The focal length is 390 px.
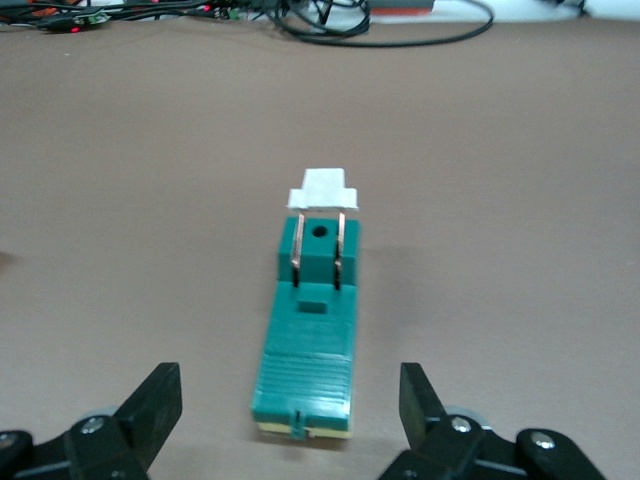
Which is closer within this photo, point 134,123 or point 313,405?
point 313,405

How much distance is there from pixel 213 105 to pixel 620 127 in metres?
0.378

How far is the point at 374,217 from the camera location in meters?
0.279

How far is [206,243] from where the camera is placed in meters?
0.270

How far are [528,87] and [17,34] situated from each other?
0.680m

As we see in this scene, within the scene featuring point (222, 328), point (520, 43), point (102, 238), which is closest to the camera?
point (222, 328)

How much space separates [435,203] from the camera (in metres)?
0.285

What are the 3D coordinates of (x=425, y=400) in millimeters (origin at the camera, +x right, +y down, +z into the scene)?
(33, 50, 123)

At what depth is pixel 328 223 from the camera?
21.0cm

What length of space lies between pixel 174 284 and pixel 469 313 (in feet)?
0.598

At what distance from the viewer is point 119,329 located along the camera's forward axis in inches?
8.98

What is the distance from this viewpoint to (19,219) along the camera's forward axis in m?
0.295

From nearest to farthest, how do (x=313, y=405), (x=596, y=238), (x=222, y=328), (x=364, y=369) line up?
(x=313, y=405)
(x=364, y=369)
(x=222, y=328)
(x=596, y=238)

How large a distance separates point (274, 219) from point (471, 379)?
16.5 centimetres

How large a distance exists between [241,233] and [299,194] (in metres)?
0.074

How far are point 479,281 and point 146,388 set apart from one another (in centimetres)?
19.1

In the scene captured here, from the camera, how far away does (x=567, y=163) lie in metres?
0.308

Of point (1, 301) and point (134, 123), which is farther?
point (134, 123)

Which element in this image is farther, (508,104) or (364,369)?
(508,104)

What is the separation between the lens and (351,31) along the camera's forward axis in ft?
1.592

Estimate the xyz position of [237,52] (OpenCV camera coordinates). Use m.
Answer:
(-0.106, -0.237, 0.476)

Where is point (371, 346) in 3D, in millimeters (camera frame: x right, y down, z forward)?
(27, 56, 214)

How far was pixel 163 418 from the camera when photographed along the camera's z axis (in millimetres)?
134
